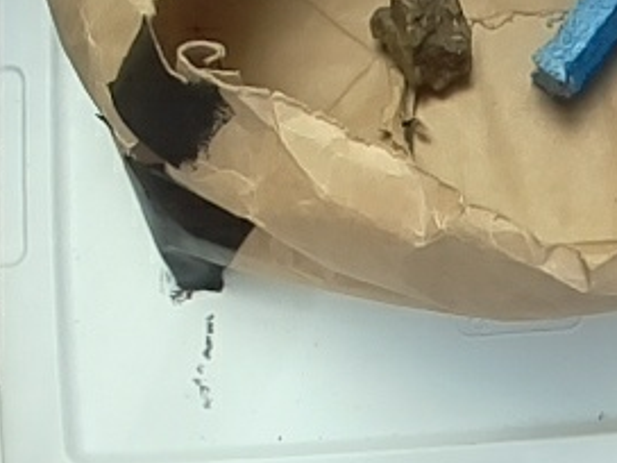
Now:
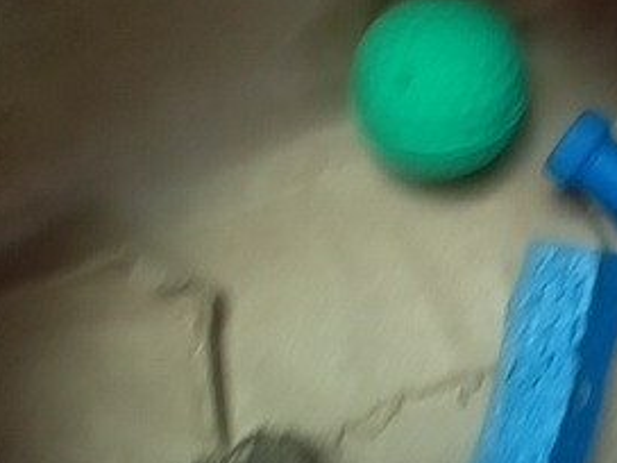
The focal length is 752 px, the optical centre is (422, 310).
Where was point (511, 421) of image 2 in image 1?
[579, 10]
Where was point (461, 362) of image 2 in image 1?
[554, 3]
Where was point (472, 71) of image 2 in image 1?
out of view
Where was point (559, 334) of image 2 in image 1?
out of view
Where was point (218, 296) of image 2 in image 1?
out of view
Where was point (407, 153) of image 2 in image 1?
out of view
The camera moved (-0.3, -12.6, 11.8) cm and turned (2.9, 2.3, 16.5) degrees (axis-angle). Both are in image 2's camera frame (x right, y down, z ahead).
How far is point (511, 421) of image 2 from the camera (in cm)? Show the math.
Same point in image 1: (579, 10)
Lens distortion: small
Corrected for the turn = (579, 10) rotated by (-2.9, -2.3, -16.5) degrees = (462, 27)
Disparity in y = 27 − 421 = -394 px
Pixels from centre = 27 − 310 = -283 px
Depth = (focal length × move down − pixels from centre × move ahead) ÷ disparity = (752 × (-12.6) − (-283) × 11.8) ÷ (-394) = (-9475.2 − (-3339.4)) ÷ (-394) = -6135.8 ÷ (-394) = 15.6 cm
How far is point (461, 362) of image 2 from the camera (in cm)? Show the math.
Same point in image 1: (554, 3)
Lens distortion: small
Corrected for the turn = (554, 3) rotated by (-2.9, -2.3, -16.5) degrees = (436, 27)
Disparity in y = 27 − 362 = -335 px
Pixels from centre = 27 − 310 = -283 px
Depth = (focal length × move down − pixels from centre × move ahead) ÷ disparity = (752 × (-12.6) − (-283) × 11.8) ÷ (-335) = (-9475.2 − (-3339.4)) ÷ (-335) = -6135.8 ÷ (-335) = 18.3 cm
